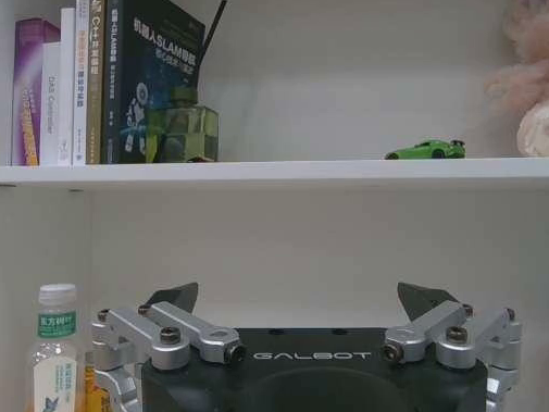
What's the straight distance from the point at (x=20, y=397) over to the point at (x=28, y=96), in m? The segment joining the point at (x=20, y=397) and the point at (x=28, y=96) has a length of 0.403 m.
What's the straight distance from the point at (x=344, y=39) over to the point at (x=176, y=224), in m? The segment joining the point at (x=344, y=39) and the point at (x=176, y=224) has a length of 0.396 m.
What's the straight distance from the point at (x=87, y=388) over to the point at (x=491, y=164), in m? The segment joining the point at (x=87, y=388) and the point at (x=491, y=164) has a length of 0.550 m.
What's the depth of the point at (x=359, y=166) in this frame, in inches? Along the camera's viewing axis, the point at (x=359, y=166) is 16.4 in out.
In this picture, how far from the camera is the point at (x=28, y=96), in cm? The point at (x=28, y=96) lies at roughly 55.4 cm from the camera.
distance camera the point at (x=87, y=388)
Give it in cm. From where the picture was taken, the point at (x=87, y=388) is about 56.2 cm away.
